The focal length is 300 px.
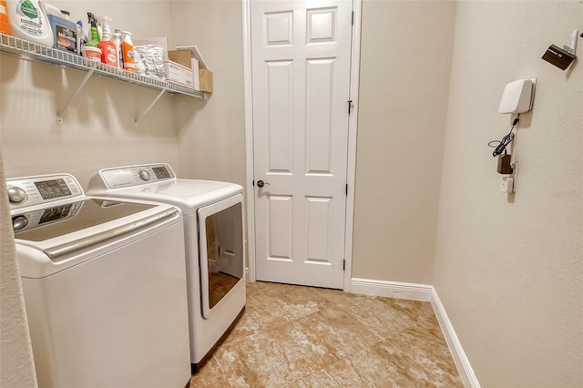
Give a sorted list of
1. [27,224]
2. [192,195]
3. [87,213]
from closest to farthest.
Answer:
1. [27,224]
2. [87,213]
3. [192,195]

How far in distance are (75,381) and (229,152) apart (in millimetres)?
1935

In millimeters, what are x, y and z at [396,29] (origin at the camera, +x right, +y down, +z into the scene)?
(756, -1181, 2168)

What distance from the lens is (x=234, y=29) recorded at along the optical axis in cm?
244

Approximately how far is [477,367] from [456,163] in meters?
1.13

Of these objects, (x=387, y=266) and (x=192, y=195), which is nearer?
(x=192, y=195)

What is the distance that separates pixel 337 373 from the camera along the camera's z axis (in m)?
1.69

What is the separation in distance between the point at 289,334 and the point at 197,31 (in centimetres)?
247

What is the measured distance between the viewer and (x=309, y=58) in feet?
7.66

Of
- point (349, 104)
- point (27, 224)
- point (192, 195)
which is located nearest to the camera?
point (27, 224)

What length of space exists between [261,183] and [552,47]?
2007mm

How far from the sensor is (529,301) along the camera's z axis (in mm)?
1047

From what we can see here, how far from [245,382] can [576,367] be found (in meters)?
1.41

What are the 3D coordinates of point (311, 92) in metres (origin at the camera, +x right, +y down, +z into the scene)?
(0.16, -0.80, 2.37)

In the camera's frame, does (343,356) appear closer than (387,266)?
Yes

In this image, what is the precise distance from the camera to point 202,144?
267cm

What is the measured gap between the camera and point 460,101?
6.20 ft

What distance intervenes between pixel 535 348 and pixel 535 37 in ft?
3.51

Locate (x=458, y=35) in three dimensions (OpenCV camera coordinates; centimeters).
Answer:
(110, -105, 200)

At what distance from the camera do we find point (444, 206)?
217 cm

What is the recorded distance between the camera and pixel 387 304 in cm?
238

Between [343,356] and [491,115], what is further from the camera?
[343,356]

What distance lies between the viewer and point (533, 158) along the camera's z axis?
3.50 ft
